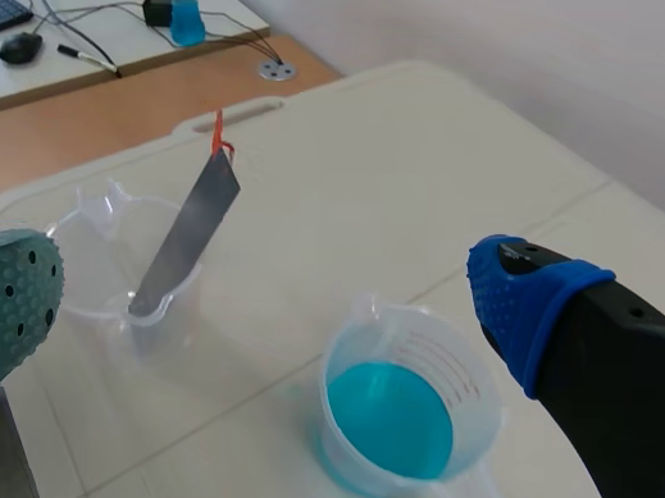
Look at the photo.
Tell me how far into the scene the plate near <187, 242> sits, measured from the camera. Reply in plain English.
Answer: 282 mm, roughly.
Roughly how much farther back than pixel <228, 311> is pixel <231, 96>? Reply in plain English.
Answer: Looks like 531 mm.
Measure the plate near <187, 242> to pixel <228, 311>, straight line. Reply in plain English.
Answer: ~96 mm
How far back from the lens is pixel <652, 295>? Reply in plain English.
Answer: I'd estimate 416 mm.
